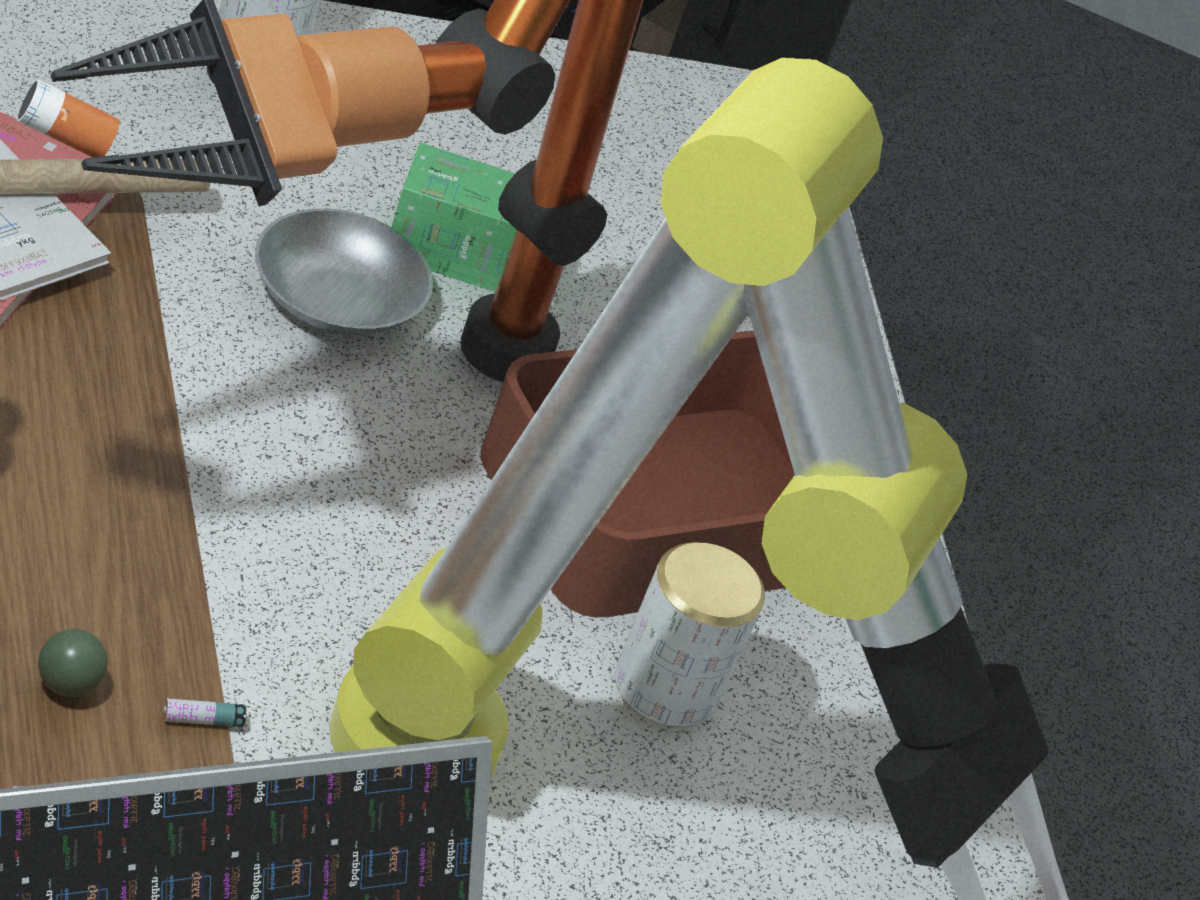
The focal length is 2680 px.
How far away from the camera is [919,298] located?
3712mm

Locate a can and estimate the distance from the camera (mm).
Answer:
(689, 634), 1736 mm

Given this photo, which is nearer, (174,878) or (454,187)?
(174,878)

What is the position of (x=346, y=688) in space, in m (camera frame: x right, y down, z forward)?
(-0.161, 0.151, 1.698)

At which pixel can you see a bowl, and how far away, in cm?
(343, 271), 204.1 cm

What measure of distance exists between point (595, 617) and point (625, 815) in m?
0.172

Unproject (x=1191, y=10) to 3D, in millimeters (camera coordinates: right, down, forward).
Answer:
(962, -715, 4359)

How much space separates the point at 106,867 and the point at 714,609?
47.6 centimetres

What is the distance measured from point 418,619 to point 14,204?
0.544 m

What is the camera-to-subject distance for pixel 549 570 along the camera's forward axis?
1567 millimetres

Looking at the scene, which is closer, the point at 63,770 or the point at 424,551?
the point at 63,770

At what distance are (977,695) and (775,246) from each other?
0.308 m

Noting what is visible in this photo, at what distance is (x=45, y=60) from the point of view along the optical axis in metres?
2.133

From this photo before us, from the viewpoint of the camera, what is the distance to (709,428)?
202.7 centimetres

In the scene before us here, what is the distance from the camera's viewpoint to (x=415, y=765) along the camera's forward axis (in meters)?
1.478

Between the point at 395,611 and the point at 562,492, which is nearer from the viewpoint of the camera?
the point at 562,492

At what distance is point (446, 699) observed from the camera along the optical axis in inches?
63.89

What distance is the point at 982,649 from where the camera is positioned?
3.234 meters

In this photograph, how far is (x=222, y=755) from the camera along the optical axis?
1675 millimetres
